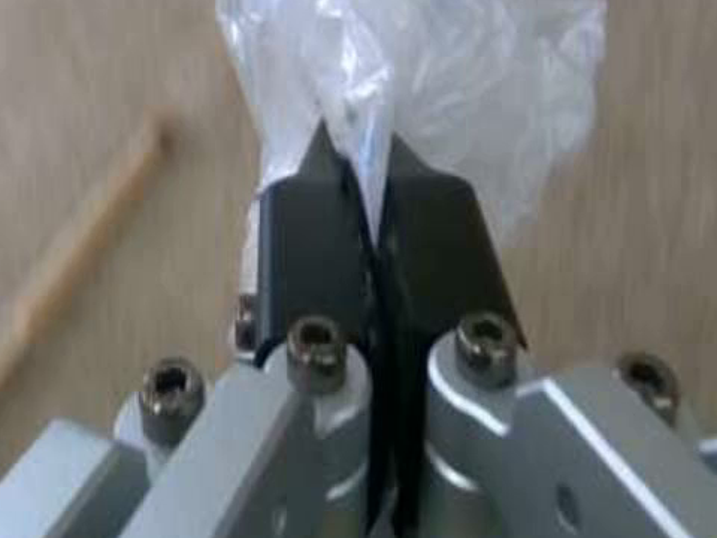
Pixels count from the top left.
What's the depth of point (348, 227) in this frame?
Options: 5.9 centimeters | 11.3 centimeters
11.3 centimeters
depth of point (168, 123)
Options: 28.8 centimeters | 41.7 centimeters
41.7 centimeters
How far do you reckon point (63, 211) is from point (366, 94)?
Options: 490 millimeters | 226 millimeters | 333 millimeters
333 millimeters
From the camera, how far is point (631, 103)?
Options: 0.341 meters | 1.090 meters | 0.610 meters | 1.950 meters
0.341 meters
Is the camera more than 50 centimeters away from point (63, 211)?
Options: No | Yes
No
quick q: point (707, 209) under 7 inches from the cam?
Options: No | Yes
No
